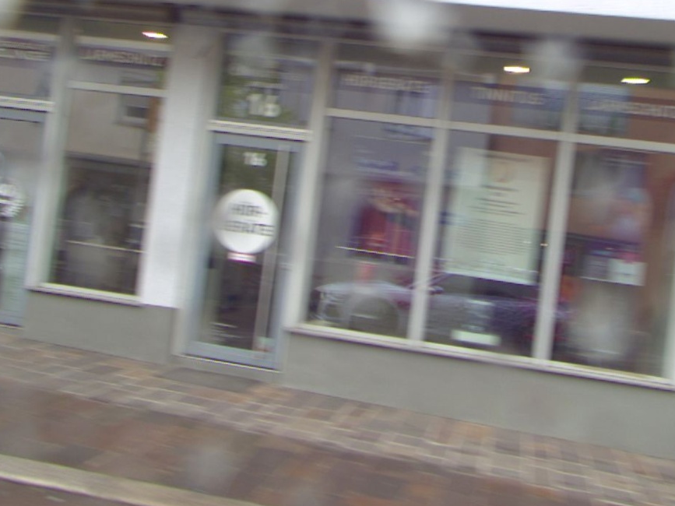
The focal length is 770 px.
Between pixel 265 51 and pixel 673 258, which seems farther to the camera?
pixel 265 51

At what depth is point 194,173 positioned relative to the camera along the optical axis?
25.0 ft

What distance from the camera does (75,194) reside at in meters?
14.4

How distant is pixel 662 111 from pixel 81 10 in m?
5.46

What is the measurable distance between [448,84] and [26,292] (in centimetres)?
467

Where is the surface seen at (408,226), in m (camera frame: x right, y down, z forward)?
(0.70, -0.25, 7.47)

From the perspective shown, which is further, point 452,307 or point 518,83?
point 452,307

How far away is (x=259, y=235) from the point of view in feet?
24.6

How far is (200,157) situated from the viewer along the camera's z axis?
770 centimetres

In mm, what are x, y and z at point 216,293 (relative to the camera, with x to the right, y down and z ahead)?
(-1328, 436, 8644)

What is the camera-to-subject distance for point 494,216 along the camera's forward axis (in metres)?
7.21

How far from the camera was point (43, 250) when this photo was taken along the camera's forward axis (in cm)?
801

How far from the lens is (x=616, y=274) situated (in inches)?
277

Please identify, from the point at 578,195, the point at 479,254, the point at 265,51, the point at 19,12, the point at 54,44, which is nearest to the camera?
the point at 479,254

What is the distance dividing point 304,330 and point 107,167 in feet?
30.9

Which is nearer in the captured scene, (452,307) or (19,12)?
(19,12)

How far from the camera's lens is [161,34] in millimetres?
8368

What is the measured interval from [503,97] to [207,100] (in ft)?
9.41

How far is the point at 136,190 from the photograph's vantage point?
15.3 metres

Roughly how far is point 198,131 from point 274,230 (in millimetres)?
1212

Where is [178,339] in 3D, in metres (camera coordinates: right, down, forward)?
(-1.54, 0.82, 7.64)

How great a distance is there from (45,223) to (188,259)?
5.09 ft

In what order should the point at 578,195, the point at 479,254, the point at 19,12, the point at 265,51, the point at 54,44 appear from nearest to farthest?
the point at 479,254 → the point at 19,12 → the point at 265,51 → the point at 54,44 → the point at 578,195
